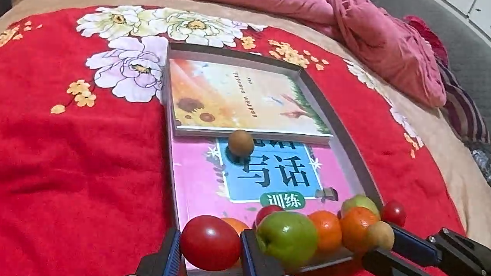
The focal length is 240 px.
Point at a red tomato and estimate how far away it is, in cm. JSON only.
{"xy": [210, 243], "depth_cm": 10.8}
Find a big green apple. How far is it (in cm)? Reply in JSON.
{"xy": [285, 234], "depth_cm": 14.1}
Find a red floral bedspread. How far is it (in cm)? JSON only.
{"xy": [39, 183], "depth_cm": 17.5}
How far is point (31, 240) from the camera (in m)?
0.143
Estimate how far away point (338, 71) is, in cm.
42.3
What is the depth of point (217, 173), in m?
0.223
